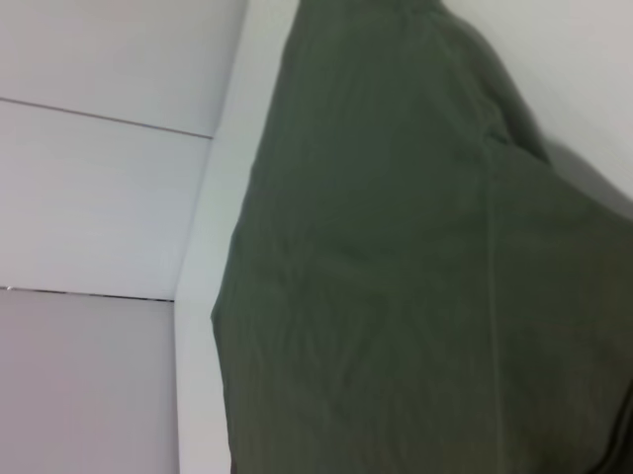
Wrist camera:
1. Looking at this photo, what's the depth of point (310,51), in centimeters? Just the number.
55.1
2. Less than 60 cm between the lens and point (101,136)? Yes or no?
No
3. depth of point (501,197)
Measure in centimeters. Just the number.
24.7
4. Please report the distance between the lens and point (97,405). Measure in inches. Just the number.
39.9
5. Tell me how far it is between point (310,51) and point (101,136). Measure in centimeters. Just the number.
52.9
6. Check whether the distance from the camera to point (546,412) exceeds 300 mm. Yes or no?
No
